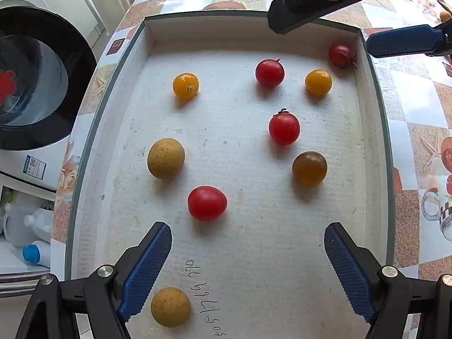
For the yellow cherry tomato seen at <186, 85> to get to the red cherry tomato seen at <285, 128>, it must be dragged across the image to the right.
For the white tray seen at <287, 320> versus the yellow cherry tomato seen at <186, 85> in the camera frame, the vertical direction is down.
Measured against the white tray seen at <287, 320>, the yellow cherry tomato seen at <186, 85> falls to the left in the image.
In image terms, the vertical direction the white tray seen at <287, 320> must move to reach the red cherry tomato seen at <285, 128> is up.
